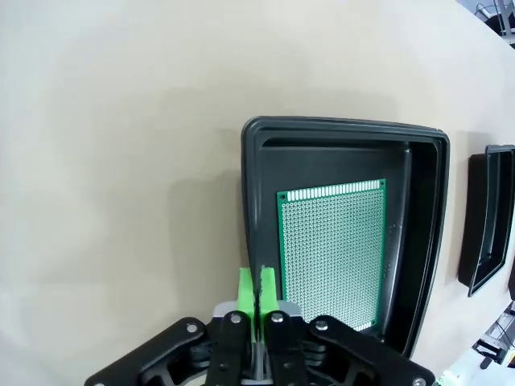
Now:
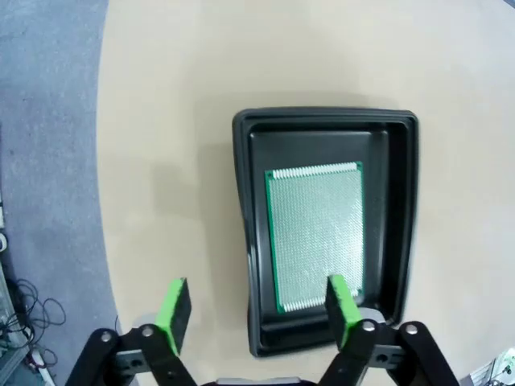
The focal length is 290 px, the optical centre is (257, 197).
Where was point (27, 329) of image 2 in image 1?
out of view
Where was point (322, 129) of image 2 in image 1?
moved
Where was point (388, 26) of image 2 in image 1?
[74, 50]
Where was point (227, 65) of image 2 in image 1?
out of view
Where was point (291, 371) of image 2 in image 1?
out of view
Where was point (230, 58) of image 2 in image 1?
out of view
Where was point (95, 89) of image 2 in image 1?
out of view
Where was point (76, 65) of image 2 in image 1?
out of view
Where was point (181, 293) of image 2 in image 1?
on the gripper
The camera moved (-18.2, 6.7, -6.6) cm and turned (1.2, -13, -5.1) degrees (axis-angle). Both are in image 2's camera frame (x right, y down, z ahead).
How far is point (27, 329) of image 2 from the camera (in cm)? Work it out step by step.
In image 1: out of view, so can't triangulate
Depth ≈ 98.2 cm
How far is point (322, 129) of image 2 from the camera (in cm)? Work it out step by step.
In image 1: it moved, so can't triangulate
Depth ≈ 20.8 cm
